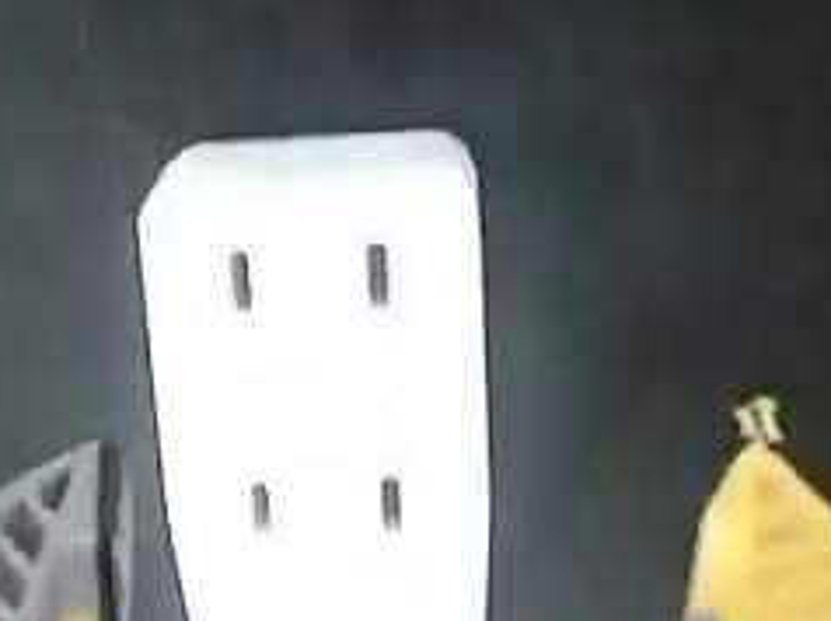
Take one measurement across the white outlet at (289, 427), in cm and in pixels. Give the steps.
True size ≈ 2.9 cm
Edges: (160, 435), (487, 416)
Size in pixels = √((487 - 160)² + (435 - 416)²) = 328 px
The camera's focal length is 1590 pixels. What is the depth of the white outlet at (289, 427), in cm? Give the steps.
Depth = focal length · true size / size in pixels = 1590 · 2.9 / 328 = 14.1 cm
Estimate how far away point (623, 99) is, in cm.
15.7
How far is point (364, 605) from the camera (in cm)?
14.5
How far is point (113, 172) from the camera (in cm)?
16.5
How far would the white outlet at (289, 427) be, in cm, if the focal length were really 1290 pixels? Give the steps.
Depth = focal length · true size / size in pixels = 1290 · 2.9 / 328 = 11.4 cm
